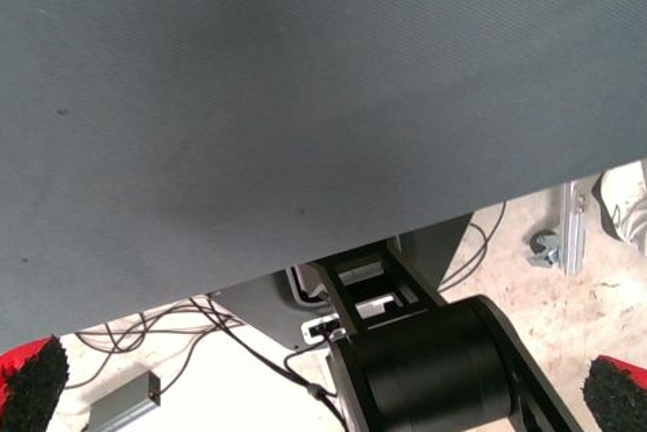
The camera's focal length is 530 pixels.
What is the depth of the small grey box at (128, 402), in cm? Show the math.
True size: about 22.3 cm
Endpoints: (89, 426), (158, 385)
Apparent size = sqrt((158 - 89)^2 + (426 - 385)^2) = 80 px
Depth = focal length * true size / apparent size = 530 * 22.3 / 80 = 147.7 cm
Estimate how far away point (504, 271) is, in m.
1.418
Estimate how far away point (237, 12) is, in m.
0.166
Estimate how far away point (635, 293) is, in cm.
155.4
